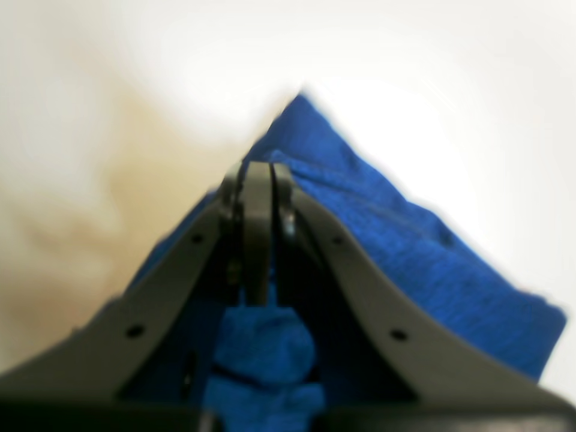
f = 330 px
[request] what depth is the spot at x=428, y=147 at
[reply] 8.0 in
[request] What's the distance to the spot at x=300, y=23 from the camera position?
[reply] 7.8 in
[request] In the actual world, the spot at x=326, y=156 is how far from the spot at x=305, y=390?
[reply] 5.8 in
